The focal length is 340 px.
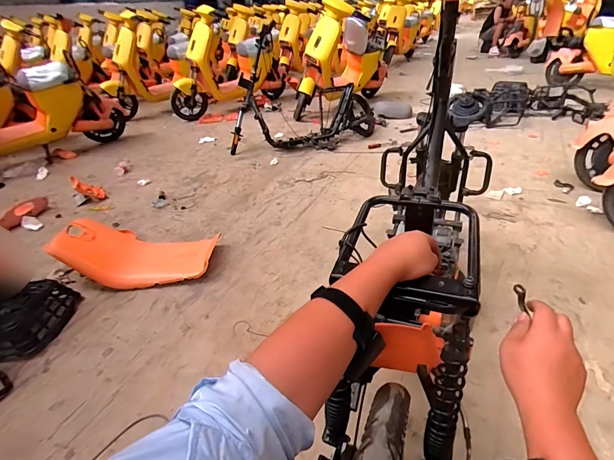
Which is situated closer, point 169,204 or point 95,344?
point 95,344

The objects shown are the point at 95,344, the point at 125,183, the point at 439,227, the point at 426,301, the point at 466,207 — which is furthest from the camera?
the point at 125,183

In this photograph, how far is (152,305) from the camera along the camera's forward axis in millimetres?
1435

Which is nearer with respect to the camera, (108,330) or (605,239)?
(108,330)

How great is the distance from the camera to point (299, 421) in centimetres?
31.0

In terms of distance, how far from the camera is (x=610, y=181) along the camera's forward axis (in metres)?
1.550

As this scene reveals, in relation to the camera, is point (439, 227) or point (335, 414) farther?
point (439, 227)

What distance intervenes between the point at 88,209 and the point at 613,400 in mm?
2549

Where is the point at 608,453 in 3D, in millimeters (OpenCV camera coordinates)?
(775, 573, 829)

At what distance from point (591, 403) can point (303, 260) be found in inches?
45.44

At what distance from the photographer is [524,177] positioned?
227.2 cm

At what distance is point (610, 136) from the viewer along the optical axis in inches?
74.21

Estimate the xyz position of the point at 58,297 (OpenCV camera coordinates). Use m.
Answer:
(-0.950, 0.261, 1.397)

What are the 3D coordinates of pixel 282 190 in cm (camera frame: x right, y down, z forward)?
(-15.5, -26.5, 232.5)

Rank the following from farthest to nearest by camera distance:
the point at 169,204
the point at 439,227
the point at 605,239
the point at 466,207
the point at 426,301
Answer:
the point at 169,204, the point at 605,239, the point at 439,227, the point at 466,207, the point at 426,301

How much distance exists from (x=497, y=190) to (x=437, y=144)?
3.855 feet

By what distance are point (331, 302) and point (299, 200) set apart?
1.814 meters

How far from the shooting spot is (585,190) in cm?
199.8

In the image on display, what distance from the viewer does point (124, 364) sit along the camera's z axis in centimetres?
119.1

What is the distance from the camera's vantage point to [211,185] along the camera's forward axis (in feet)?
7.937

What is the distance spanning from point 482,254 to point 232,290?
116.8 centimetres

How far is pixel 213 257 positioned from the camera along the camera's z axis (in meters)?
1.679

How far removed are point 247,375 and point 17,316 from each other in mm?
1341
